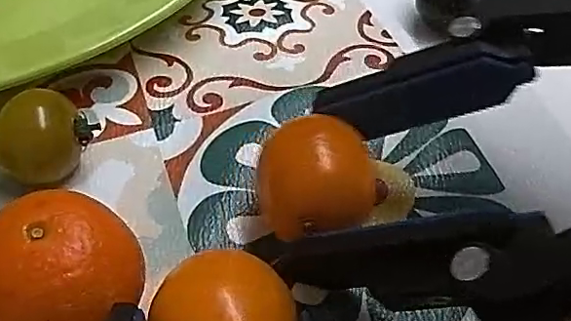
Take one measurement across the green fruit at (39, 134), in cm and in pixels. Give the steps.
True span ~ 2.7 cm
Endpoints: (17, 179), (60, 94)
Apparent span = sqrt((60 - 17)**2 + (179 - 94)**2) = 95 px
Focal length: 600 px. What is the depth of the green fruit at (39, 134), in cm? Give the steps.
Depth = focal length * true span / apparent span = 600 * 2.7 / 95 = 17.1 cm
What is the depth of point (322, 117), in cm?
14.2
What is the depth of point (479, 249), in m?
0.10
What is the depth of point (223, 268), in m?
0.12
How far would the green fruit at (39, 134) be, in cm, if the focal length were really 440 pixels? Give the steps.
Depth = focal length * true span / apparent span = 440 * 2.7 / 95 = 12.5 cm
